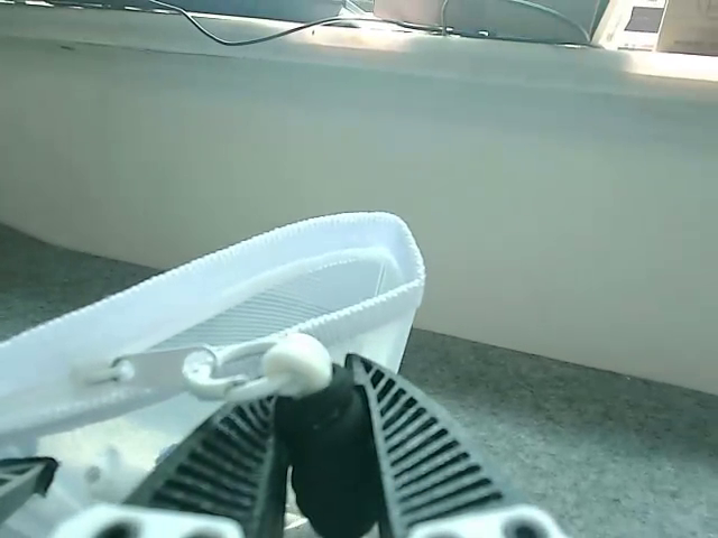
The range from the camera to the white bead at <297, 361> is 103 mm.
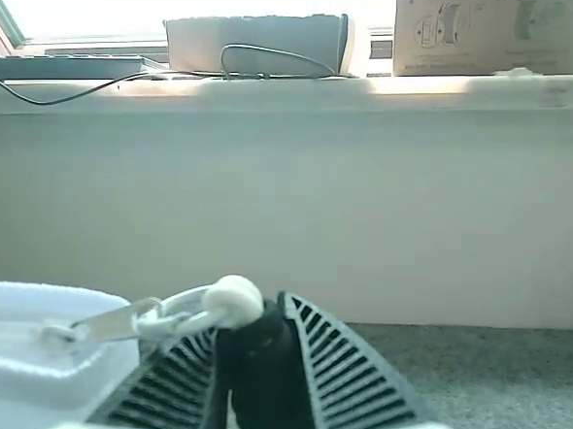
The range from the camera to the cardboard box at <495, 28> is 417 mm.
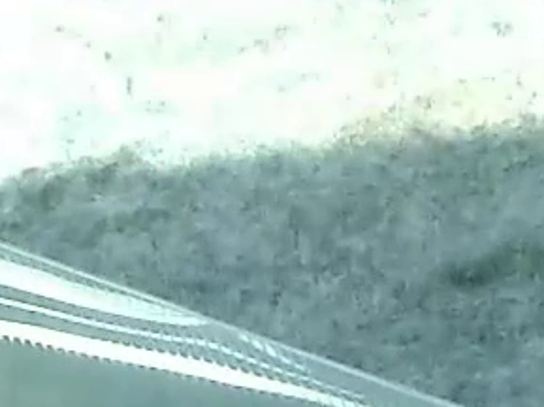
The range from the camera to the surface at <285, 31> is 237 mm.
